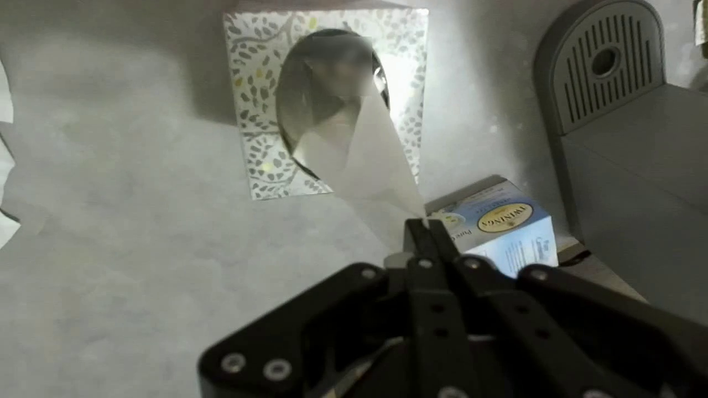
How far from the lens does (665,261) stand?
0.329 metres

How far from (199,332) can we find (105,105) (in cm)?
28.2

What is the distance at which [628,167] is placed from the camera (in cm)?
32.2

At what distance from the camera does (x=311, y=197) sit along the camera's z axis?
41.7 cm

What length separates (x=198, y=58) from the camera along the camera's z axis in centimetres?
33.2

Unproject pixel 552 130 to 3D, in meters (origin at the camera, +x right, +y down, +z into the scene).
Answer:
(0.195, -0.069, 0.400)

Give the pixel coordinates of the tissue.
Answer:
[381,161]

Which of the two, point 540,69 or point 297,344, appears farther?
point 540,69

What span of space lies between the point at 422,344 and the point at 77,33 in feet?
1.169

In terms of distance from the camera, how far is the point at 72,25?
0.307 meters

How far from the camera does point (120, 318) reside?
0.458 meters

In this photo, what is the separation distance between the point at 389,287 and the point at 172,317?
0.424 m

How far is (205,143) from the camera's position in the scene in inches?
14.54

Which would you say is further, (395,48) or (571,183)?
(571,183)

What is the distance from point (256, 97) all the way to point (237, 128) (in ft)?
0.493

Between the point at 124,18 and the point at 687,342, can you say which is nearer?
the point at 687,342

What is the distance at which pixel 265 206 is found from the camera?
0.414 metres

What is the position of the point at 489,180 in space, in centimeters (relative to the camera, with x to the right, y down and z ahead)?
(14.6, -2.2, 43.7)
